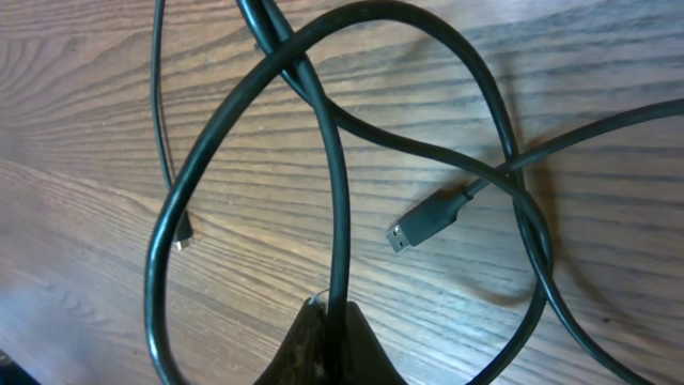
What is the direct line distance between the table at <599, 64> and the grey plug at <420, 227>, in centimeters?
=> about 8.9 cm
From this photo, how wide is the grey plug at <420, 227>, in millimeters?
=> about 15 mm
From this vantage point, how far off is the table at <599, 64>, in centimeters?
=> about 11.7 cm
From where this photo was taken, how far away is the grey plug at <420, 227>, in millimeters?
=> about 159 mm
